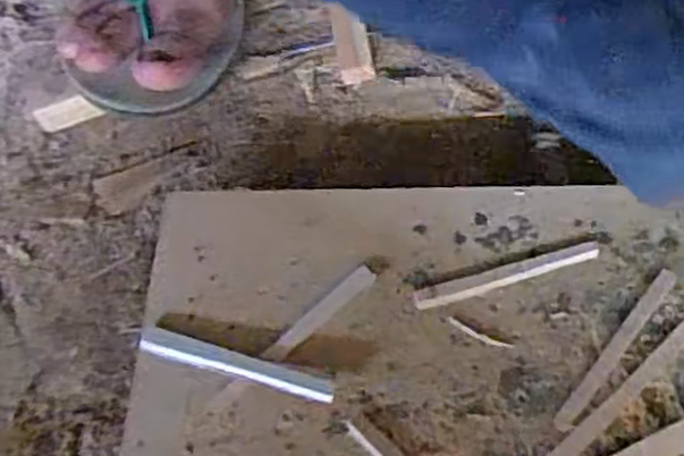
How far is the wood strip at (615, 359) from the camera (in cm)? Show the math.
Edge pixels: (673, 271), (559, 431)
True span ~ 8.9 cm
Apparent span = sqrt((673 - 559)**2 + (431 - 271)**2) = 196 px
Focal length ~ 840 px
Depth = focal length * true span / apparent span = 840 * 8.9 / 196 = 38.1 cm
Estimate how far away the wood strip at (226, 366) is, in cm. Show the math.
Edge pixels: (137, 335), (335, 394)
True span ~ 9.1 cm
Apparent span = sqrt((335 - 137)**2 + (394 - 335)**2) = 207 px
Depth = focal length * true span / apparent span = 840 * 9.1 / 207 = 36.9 cm
